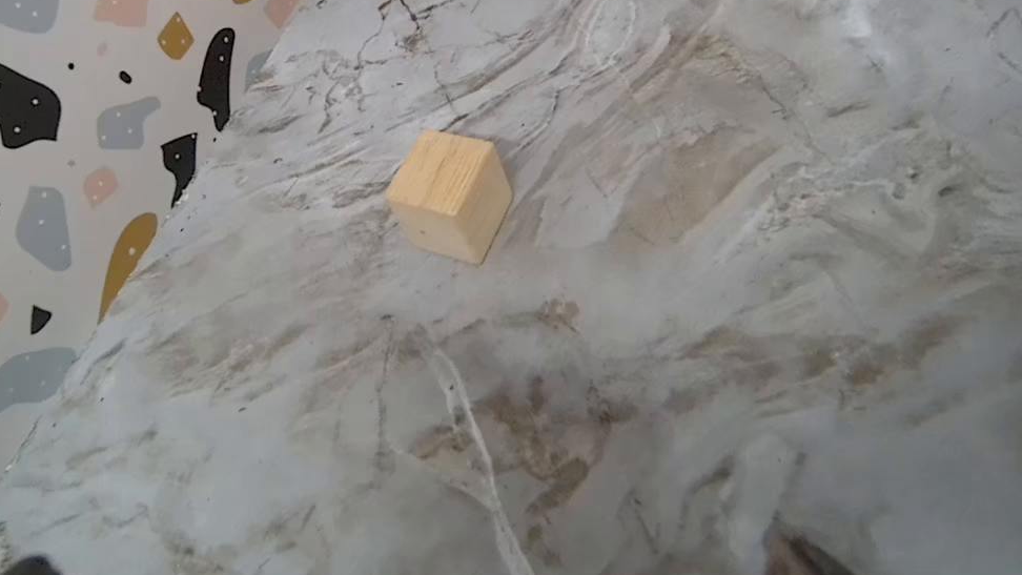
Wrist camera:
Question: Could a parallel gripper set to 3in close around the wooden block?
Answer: yes

